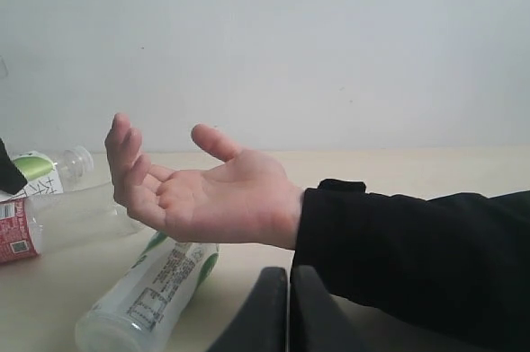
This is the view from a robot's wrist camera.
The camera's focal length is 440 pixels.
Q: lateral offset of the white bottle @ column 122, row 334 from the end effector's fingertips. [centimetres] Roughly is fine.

left: 11 centimetres

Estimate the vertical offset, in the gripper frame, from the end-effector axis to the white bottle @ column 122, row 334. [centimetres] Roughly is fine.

down: 13 centimetres

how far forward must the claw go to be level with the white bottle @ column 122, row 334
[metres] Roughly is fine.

0.15 metres

